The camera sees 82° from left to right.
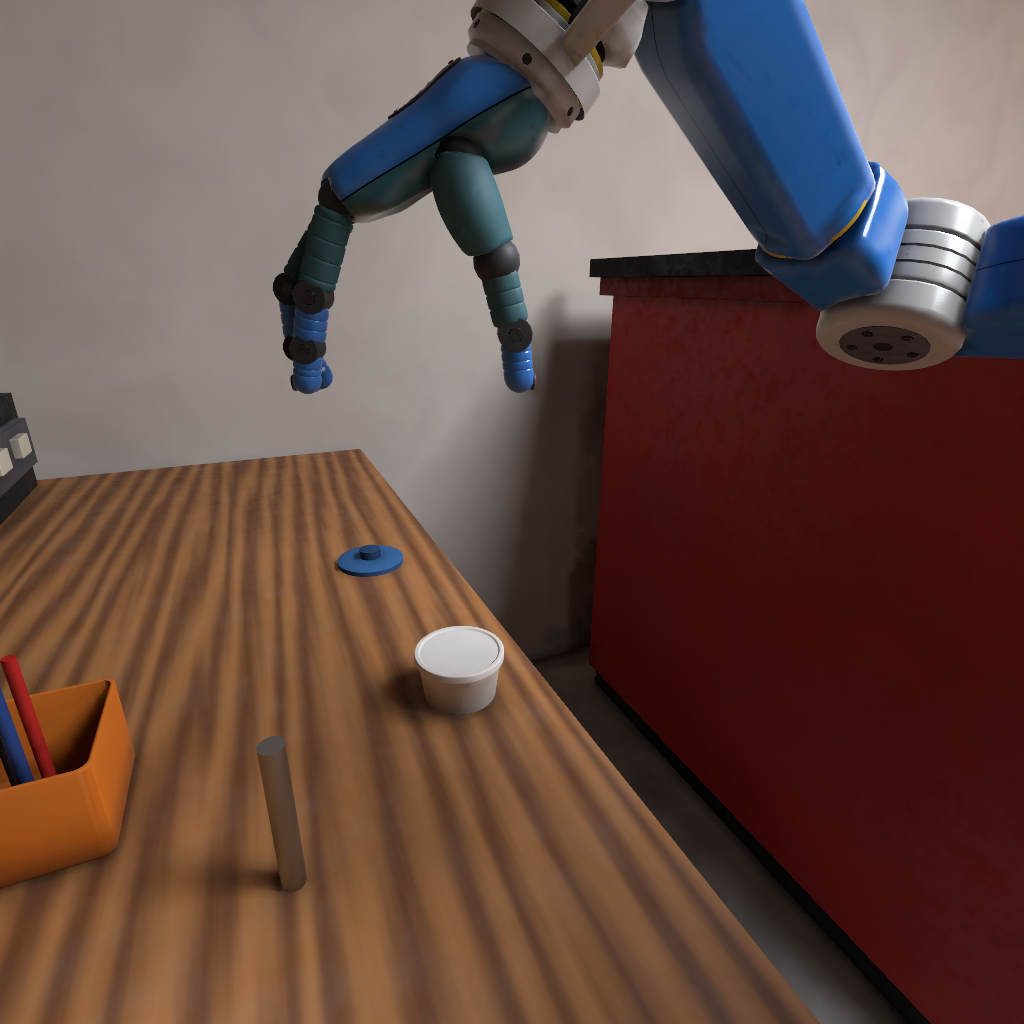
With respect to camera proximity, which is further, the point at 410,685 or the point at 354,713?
the point at 410,685

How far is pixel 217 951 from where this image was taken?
1.417ft

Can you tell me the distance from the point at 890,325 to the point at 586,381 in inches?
65.58

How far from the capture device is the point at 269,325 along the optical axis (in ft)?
5.21

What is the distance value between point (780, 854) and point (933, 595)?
2.680ft

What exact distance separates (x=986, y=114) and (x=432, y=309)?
8.122 ft

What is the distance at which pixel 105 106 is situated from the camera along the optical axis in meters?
1.31

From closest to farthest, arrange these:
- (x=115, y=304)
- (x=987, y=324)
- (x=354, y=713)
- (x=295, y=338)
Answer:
(x=295, y=338)
(x=987, y=324)
(x=354, y=713)
(x=115, y=304)

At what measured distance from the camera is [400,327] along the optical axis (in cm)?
173.1

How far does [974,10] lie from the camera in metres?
2.20

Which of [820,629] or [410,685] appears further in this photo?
[820,629]

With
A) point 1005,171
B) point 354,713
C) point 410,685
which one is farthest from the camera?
point 1005,171

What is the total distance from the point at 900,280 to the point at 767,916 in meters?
1.55

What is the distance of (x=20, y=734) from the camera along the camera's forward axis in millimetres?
558

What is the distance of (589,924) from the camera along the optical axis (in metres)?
0.45

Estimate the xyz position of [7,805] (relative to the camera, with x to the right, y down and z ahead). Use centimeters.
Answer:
(-38.6, 22.5, 45.3)

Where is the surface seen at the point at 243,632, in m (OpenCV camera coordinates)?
(-0.375, 0.168, 0.825)

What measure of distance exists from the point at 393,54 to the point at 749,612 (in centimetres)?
165.8

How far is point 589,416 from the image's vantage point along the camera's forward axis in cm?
210.0

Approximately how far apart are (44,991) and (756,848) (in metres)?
1.60

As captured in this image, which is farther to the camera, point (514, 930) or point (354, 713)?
point (354, 713)

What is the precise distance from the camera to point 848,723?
3.998 feet

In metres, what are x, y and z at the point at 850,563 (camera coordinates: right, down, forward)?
(0.666, 0.101, 1.163)
